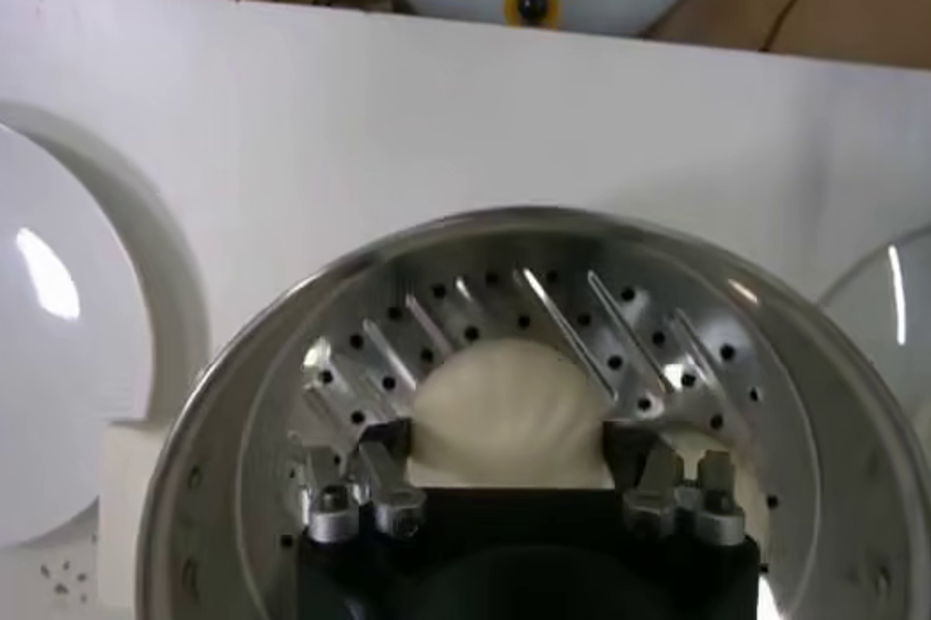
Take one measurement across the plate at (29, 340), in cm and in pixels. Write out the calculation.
Physical span ≈ 28.4 cm
Edges: (28, 141), (28, 539)
Span in the image = 539 - 141 = 398 px
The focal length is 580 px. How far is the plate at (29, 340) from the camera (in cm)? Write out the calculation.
Distance = focal length · physical span / span in the image = 580 · 28.4 / 398 = 41.4 cm
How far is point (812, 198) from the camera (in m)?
0.405
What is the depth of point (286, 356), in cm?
27.1
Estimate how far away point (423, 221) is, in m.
0.411
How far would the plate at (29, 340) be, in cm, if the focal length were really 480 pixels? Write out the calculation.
Distance = focal length · physical span / span in the image = 480 · 28.4 / 398 = 34.3 cm
